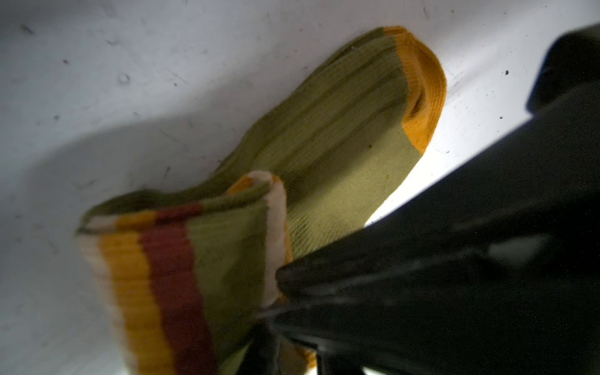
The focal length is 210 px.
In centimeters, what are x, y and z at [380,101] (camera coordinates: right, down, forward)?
(4.4, -4.1, 11.4)

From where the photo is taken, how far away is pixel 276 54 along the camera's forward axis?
0.09 metres

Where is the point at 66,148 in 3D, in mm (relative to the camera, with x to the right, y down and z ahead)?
(-75, -10, 68)

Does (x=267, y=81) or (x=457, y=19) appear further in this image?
(x=457, y=19)

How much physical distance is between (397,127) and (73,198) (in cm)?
14.9

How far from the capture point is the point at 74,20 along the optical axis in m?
0.06

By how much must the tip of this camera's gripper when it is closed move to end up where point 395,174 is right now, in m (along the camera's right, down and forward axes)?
(0.063, -0.056, 0.041)

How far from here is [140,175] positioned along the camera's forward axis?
0.256 feet

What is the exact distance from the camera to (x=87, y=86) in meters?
0.07

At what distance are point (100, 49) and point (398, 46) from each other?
13.2 cm

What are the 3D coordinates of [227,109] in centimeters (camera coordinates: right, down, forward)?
(-3.0, -2.9, 8.8)

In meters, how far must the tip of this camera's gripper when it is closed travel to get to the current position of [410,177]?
0.11

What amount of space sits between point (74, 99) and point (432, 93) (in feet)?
0.58

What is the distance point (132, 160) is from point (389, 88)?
12.3 centimetres

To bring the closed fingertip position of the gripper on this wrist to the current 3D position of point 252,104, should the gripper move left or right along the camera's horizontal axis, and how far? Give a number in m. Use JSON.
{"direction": "left", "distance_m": 0.019}

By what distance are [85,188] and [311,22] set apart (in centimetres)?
11.0

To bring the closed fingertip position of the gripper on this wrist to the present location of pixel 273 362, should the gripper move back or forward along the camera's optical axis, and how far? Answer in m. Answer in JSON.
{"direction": "back", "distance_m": 0.032}

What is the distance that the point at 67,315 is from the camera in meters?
0.07

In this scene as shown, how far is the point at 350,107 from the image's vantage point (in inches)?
4.24

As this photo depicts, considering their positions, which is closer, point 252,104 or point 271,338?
point 271,338

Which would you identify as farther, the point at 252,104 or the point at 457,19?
the point at 457,19

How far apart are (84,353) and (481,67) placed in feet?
0.94

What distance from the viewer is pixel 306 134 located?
0.10m

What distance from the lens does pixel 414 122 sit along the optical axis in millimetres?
130

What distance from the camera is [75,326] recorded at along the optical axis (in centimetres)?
7.7

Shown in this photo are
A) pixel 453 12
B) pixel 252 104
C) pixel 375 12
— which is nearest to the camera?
pixel 252 104

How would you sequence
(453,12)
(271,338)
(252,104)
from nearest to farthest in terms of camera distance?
(271,338) → (252,104) → (453,12)
